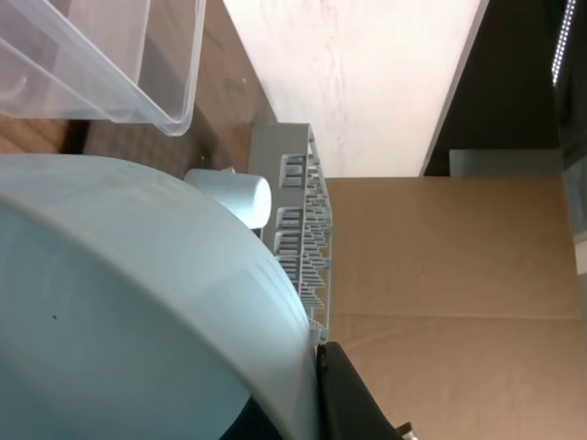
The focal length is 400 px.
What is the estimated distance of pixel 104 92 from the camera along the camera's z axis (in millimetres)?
182

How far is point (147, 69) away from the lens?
23.4cm

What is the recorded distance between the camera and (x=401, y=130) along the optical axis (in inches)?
35.75

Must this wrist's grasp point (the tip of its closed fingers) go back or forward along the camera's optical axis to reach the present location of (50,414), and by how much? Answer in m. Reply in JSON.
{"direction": "forward", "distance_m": 0.020}

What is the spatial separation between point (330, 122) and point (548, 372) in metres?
0.85

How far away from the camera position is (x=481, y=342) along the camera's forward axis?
1.04 metres

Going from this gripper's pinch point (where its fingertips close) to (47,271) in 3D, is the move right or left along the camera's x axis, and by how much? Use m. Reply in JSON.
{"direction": "left", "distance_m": 0.066}

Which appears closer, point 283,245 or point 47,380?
point 47,380

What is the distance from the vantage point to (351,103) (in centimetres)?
80.1

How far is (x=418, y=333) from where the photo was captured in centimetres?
108.0

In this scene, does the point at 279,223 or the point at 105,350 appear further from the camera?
the point at 279,223

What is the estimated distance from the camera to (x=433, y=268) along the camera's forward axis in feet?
3.65

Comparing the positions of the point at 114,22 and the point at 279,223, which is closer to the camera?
the point at 114,22

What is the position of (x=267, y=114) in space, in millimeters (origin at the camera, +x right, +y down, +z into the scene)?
(-51, -209, 787)

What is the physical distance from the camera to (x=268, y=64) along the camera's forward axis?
685 millimetres

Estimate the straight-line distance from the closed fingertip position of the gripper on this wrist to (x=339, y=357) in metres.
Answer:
0.02

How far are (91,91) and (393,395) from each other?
1.08 meters

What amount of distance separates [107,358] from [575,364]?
1.22 metres

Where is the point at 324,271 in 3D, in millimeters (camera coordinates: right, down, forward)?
(85, 140, 1071)

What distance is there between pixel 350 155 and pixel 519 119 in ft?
1.62

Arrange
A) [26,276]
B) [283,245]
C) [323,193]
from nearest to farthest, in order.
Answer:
[26,276] < [283,245] < [323,193]

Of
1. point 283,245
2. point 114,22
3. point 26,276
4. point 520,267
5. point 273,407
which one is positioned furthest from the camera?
point 520,267

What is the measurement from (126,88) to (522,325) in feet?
3.78

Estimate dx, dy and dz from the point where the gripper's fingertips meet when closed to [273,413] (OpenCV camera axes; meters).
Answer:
(-0.006, -0.005, -0.037)

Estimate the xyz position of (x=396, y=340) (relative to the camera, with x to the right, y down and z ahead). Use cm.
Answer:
(28.7, 33.3, 108.6)

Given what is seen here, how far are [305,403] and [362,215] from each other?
45.03 inches

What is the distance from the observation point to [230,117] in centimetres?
58.4
